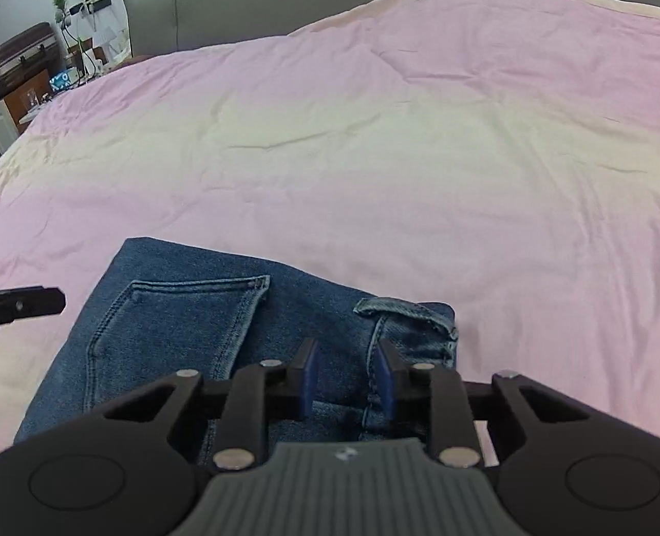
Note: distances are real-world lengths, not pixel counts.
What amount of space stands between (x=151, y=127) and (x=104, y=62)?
3.897 ft

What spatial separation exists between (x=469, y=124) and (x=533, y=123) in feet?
0.29

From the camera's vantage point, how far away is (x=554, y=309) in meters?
0.26

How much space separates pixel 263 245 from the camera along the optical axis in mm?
367

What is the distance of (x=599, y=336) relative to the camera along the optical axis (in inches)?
9.39

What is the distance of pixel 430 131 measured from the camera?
0.44 m

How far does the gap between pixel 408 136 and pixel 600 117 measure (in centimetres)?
28.6

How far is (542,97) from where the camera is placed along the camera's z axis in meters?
0.45

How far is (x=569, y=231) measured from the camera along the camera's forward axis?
0.31 meters

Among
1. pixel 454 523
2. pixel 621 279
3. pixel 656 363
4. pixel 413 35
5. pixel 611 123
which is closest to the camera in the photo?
pixel 454 523

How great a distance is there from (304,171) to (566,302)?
0.31 m

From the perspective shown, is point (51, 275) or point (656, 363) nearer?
point (656, 363)

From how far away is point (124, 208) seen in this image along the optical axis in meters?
0.46

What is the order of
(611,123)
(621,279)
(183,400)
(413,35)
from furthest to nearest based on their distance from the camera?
1. (413,35)
2. (611,123)
3. (621,279)
4. (183,400)

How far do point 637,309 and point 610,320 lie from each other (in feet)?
0.11

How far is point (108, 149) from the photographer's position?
59.4cm

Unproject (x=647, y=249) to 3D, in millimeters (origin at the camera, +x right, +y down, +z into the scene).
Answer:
(305, -16, 274)

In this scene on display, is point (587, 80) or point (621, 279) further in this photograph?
point (587, 80)

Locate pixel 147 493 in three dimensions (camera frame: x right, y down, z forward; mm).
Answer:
(-30, 36, 48)

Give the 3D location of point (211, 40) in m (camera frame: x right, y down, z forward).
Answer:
(-0.373, -0.697, 0.986)

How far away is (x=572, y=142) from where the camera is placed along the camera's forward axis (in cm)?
38.7

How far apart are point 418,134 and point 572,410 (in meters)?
0.43

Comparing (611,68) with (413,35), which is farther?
(413,35)
